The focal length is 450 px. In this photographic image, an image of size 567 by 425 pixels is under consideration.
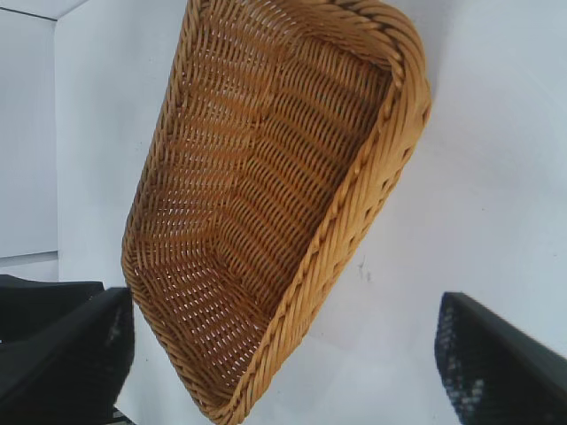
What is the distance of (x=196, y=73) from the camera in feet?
1.108

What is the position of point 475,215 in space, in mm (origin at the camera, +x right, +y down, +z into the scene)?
(111, 8, 269)

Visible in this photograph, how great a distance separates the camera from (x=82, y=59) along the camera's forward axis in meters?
0.650

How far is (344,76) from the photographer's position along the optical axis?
1.072ft

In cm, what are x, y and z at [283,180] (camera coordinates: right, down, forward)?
(-0.3, -1.8, 36.6)

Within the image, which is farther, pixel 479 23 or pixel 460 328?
pixel 479 23

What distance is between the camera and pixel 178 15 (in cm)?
48.3

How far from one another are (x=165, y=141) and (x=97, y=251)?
35.6 centimetres

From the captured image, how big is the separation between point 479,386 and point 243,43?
301 mm

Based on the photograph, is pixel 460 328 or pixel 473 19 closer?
pixel 460 328

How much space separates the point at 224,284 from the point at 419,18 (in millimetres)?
257

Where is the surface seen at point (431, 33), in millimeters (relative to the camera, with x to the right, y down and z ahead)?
(92, -108, 290)

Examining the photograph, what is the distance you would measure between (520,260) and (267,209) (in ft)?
0.634

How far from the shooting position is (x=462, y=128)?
0.275 metres

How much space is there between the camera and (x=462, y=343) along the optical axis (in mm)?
106

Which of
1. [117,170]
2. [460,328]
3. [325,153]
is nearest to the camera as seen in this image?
[460,328]

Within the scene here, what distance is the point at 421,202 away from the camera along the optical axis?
0.957 ft

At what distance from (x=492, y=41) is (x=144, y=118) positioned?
390mm

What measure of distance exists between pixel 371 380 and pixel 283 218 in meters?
0.135

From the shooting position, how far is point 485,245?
0.265 m

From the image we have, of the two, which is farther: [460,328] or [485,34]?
[485,34]

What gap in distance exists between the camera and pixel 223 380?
0.319 m

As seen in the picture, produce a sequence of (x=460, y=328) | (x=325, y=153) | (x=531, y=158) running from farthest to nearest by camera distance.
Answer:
(x=325, y=153) → (x=531, y=158) → (x=460, y=328)
